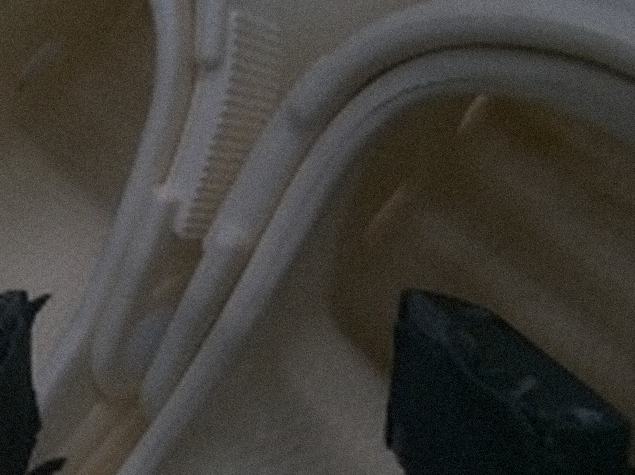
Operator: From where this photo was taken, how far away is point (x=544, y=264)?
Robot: It's 19.5 centimeters away.
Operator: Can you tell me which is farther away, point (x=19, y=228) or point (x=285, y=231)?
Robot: Point (x=19, y=228).
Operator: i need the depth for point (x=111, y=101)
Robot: Maybe 22.2 centimeters.
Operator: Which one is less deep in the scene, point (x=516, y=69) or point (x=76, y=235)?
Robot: Point (x=516, y=69) is closer to the camera.
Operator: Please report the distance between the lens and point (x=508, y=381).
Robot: I'd estimate 8.1 centimeters.
